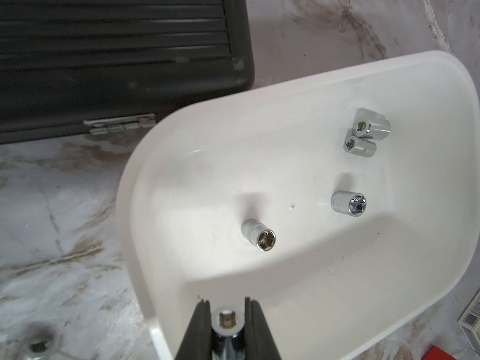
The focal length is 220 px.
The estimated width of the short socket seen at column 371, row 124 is 0.031m.
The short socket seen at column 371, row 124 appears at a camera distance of 0.183m.
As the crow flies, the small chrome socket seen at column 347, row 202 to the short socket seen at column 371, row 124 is 0.066m.
